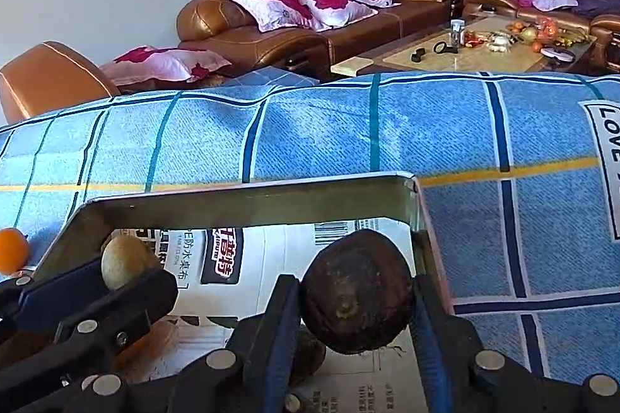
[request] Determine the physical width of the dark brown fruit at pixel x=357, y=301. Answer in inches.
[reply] My estimate is 1.4 in.
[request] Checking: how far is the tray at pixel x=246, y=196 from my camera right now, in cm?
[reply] I'd estimate 20.7 cm.
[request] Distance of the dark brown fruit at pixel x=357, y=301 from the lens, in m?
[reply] Close to 0.106 m.
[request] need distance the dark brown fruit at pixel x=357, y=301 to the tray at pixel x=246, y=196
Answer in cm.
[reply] 12.0 cm
